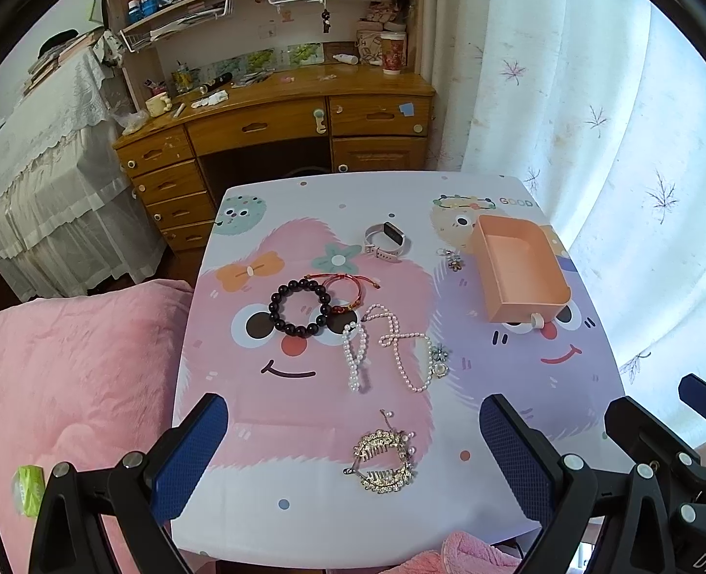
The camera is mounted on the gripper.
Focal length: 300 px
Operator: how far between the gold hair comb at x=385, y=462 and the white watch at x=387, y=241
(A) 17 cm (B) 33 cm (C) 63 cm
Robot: (B) 33 cm
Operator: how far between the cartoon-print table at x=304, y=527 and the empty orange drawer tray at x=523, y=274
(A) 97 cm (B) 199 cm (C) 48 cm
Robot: (C) 48 cm
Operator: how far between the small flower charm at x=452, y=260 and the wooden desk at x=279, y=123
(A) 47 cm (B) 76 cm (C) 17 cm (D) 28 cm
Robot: (B) 76 cm
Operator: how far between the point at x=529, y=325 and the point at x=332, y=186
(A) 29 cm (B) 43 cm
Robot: (B) 43 cm
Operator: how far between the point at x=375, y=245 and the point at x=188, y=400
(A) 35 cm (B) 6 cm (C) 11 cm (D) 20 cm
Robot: (A) 35 cm
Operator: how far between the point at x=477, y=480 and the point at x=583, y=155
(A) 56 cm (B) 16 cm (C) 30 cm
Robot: (A) 56 cm
